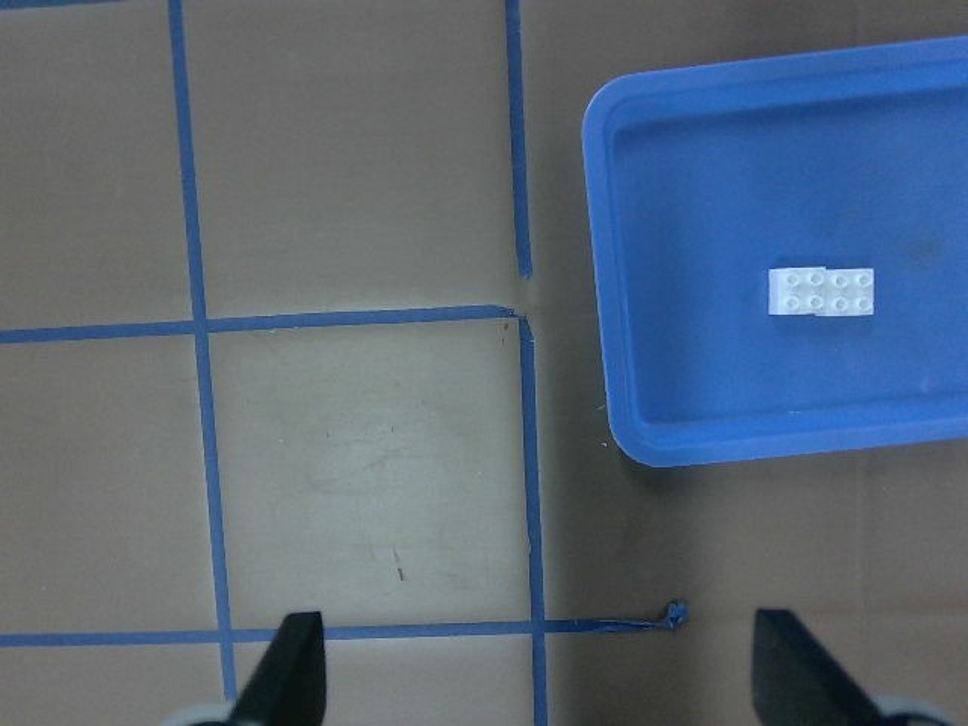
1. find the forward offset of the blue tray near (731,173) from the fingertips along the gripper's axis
35.6 centimeters.
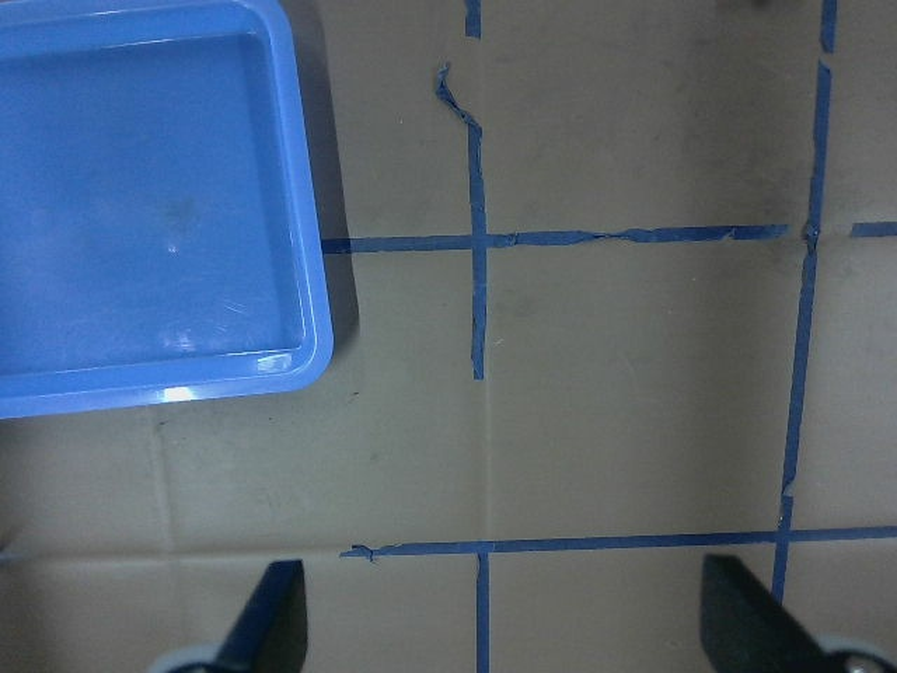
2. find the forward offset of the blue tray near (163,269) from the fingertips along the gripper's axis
31.2 centimeters.
